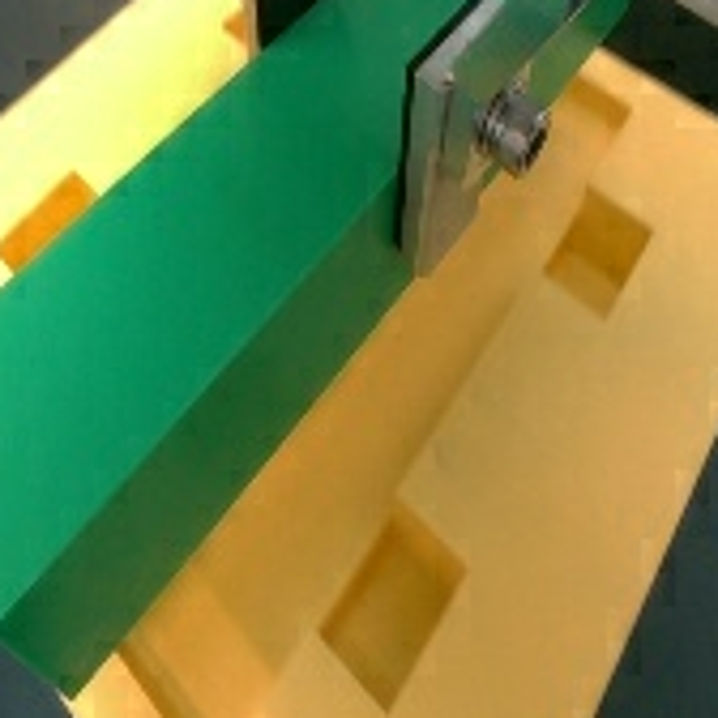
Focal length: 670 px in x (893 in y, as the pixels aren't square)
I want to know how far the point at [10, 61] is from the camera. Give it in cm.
31.5
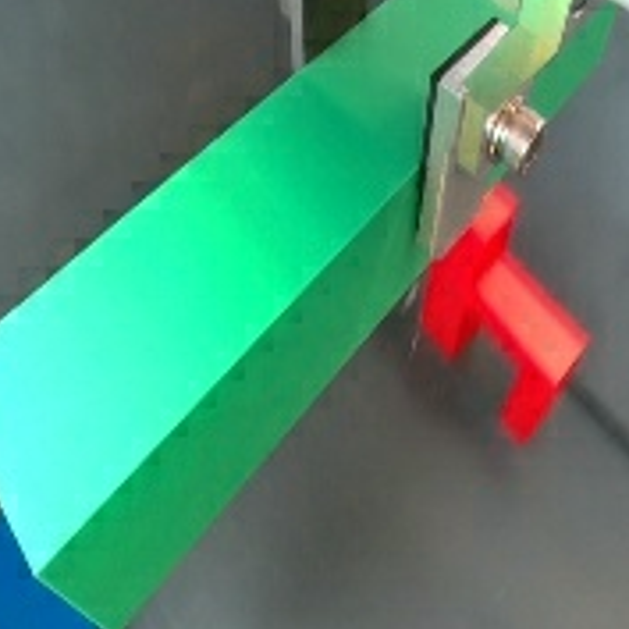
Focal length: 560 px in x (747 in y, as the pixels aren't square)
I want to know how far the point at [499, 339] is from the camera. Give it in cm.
32.0
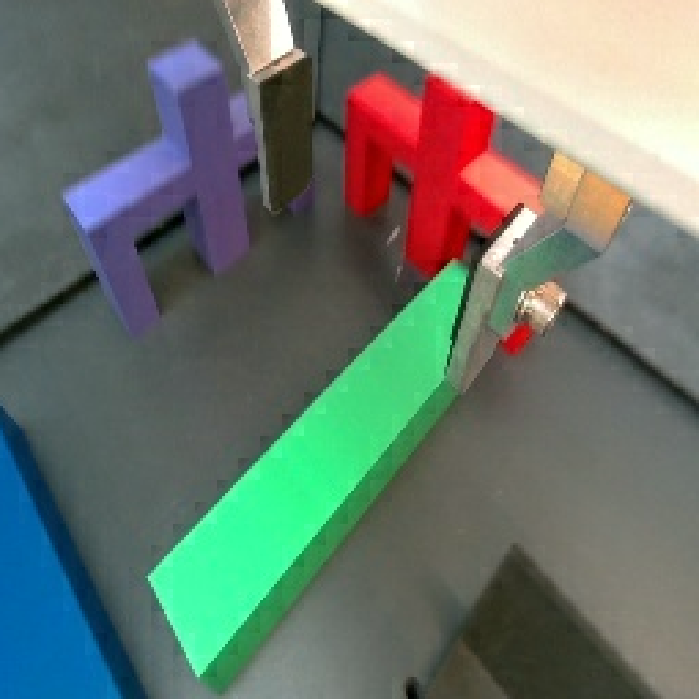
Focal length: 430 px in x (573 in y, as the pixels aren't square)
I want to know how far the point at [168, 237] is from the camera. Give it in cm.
31.3
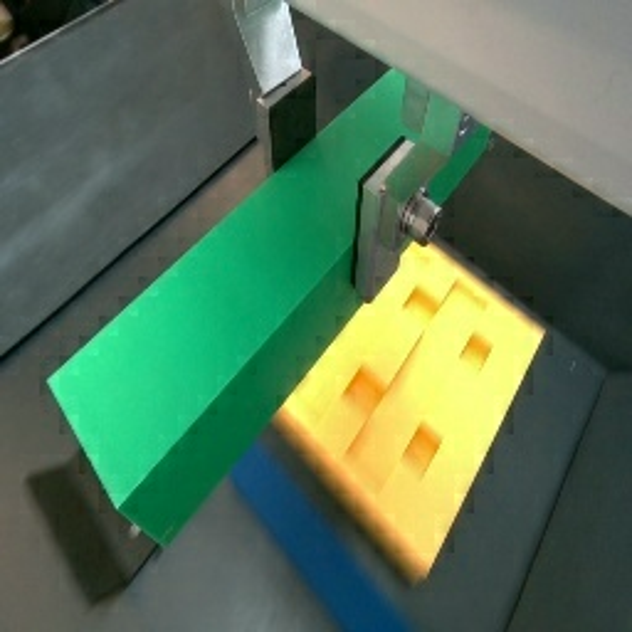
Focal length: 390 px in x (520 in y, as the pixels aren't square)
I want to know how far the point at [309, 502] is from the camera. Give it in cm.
38.5
